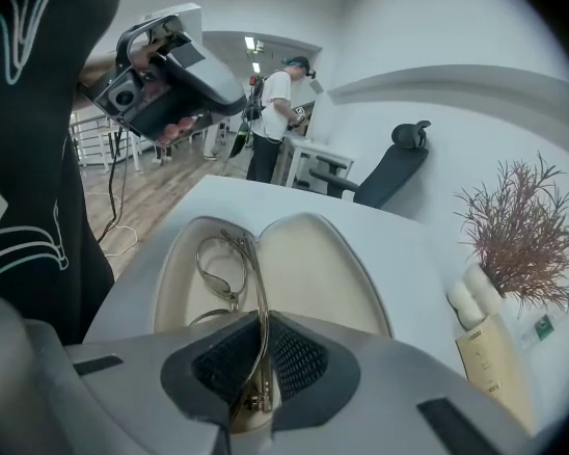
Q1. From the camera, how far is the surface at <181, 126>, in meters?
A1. Roughly 0.111 meters.

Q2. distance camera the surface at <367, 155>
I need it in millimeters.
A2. Roughly 1235 millimeters.

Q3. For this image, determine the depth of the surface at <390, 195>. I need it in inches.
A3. Roughly 28.9 inches.

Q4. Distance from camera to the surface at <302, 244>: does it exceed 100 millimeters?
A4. Yep.

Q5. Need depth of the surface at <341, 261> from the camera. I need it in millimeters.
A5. Roughly 134 millimeters.

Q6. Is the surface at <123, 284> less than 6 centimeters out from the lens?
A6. Nope.

